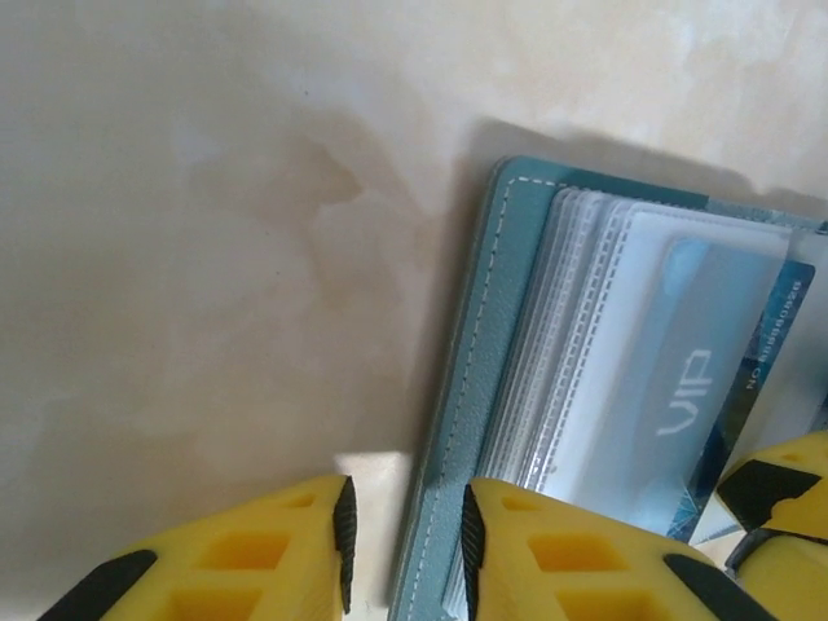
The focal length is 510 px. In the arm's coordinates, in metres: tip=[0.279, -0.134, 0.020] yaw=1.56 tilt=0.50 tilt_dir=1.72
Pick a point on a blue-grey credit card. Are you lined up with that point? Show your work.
Blue-grey credit card: at (795, 278)
Going straight down, the gripper lands at: (389, 473)
Gap right in the image ≈ 0.094 m
Gap up in the image ≈ 0.032 m
Image right, in the arm's axes = (cos(yaw), sin(yaw)) = (cos(1.56), sin(1.56)) = (0.011, 1.000)
Image up, in the arm's axes = (-sin(yaw), cos(yaw)) = (-1.000, 0.011)
Move = gap right * image right + gap up * image up = 0.094 * (0.011, 1.000) + 0.032 * (-1.000, 0.011) = (-0.031, 0.094) m
Target = tip + move = (0.279, -0.134) + (-0.031, 0.094) = (0.248, -0.040) m
Distance to move = sqrt((-0.031)^2 + 0.094^2) = 0.099 m
Lined up (within 0.02 m)? 0.099 >= 0.02, so no
